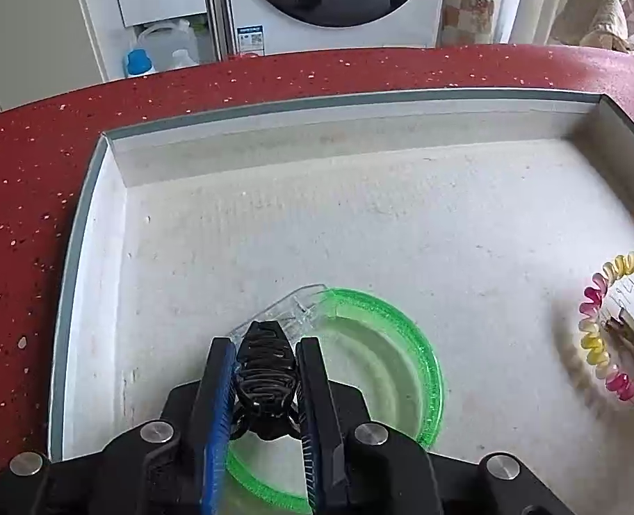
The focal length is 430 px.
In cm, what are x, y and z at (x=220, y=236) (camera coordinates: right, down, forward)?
(-4.2, -0.9, 18.1)

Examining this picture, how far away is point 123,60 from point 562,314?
1.040 meters

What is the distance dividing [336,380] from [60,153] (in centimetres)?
20.8

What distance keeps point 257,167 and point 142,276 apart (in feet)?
0.254

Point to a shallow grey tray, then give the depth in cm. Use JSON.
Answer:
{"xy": [401, 106], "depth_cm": 19.7}

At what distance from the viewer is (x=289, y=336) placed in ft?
0.471

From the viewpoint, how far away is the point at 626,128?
201 mm

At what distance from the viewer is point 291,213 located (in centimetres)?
19.0

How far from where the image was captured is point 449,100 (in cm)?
20.0

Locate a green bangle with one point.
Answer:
(394, 356)

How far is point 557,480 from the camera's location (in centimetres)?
12.1

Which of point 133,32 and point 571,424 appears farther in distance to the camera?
point 133,32

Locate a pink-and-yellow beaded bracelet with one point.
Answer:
(603, 329)

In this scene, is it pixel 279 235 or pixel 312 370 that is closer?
pixel 312 370

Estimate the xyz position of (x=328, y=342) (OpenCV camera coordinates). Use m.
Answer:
(0.004, 0.030, 0.151)

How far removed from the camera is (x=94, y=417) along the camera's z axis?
120 millimetres

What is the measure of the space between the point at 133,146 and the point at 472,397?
177mm

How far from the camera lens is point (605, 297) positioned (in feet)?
0.519

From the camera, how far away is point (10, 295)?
0.161m

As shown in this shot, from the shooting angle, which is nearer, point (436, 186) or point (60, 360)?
point (60, 360)
